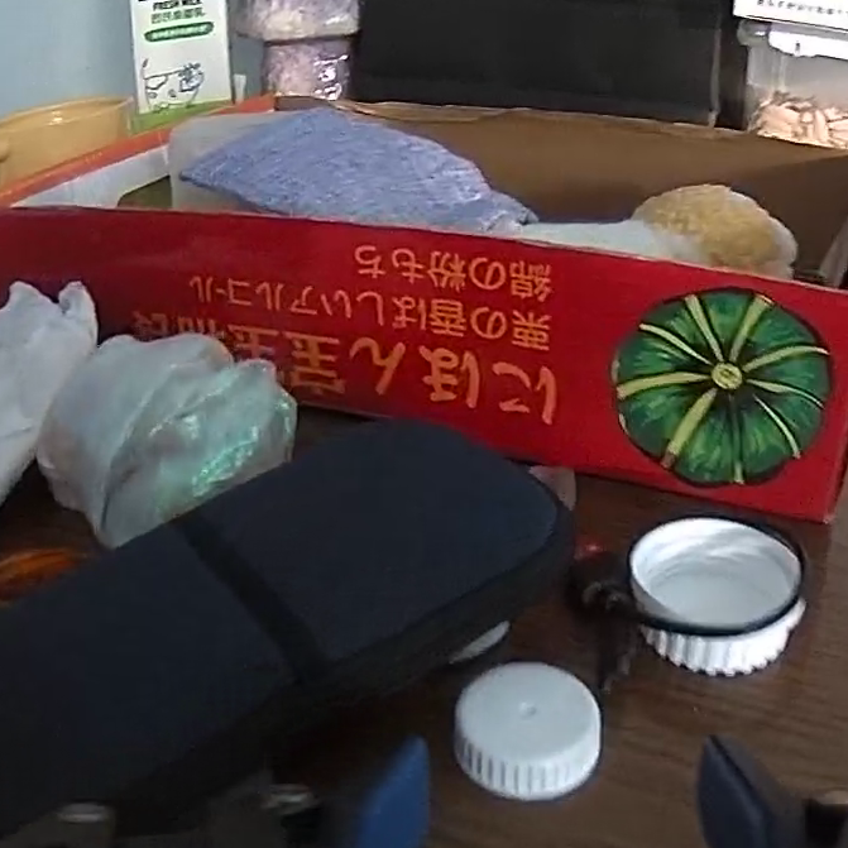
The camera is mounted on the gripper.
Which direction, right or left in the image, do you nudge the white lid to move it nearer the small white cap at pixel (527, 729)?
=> left
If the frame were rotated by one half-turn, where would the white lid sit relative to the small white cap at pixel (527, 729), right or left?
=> left
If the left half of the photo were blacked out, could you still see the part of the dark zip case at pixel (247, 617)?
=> no
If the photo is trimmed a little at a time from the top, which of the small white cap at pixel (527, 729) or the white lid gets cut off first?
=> the white lid
